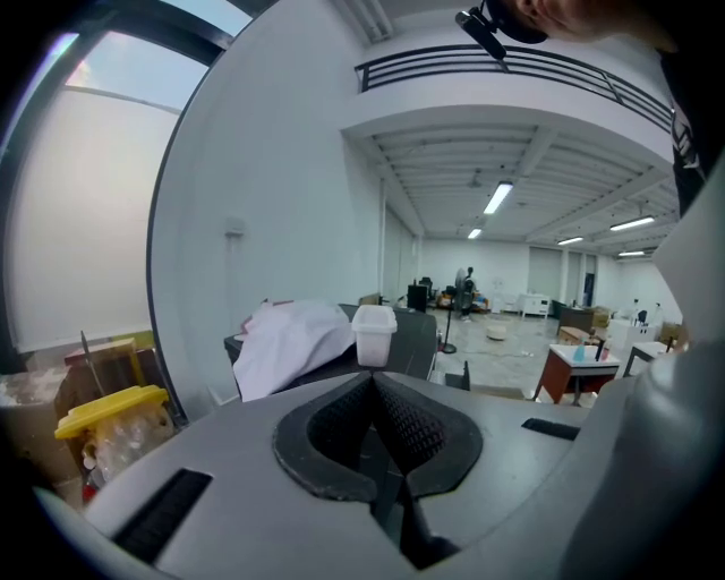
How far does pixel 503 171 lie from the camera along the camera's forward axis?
1851mm

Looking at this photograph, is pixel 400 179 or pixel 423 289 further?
pixel 423 289

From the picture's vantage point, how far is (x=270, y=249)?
91.1 cm

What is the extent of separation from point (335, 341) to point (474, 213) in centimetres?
477.9

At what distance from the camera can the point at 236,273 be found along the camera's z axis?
2.438ft

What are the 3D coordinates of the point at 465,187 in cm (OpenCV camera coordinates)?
(176.2, -184.7, 260.7)

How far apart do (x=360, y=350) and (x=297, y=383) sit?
126 mm

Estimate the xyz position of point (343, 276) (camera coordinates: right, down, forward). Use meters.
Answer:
(-0.235, -0.119, 1.670)

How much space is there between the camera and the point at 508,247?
14.812 ft

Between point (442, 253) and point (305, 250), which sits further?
point (442, 253)

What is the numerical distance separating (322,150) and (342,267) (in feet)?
3.466

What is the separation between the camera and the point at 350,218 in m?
1.672

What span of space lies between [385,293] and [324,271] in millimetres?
2200

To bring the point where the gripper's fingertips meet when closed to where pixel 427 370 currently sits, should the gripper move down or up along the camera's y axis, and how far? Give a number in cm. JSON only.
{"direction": "down", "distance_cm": 10.5}

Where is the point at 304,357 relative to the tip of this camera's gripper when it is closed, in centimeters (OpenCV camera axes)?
(-12.1, 6.9, 17.4)

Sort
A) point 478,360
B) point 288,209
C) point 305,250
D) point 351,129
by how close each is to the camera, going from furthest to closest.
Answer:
1. point 478,360
2. point 351,129
3. point 305,250
4. point 288,209

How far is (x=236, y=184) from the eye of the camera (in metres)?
0.656

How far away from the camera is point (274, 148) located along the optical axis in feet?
2.601

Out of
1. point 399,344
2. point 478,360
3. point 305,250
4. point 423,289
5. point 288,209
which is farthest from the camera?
point 423,289

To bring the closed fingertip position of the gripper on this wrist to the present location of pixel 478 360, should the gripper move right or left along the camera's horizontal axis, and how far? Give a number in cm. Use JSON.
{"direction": "right", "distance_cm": 172.9}

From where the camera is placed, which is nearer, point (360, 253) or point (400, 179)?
point (360, 253)

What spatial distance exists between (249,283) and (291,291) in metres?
0.305

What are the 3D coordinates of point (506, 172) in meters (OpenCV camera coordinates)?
(2.076, -1.741, 1.846)

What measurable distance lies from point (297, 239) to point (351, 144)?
1.316m

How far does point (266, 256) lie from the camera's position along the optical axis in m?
0.894

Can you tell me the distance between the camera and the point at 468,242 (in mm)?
4919

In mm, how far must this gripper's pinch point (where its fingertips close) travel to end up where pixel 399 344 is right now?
338
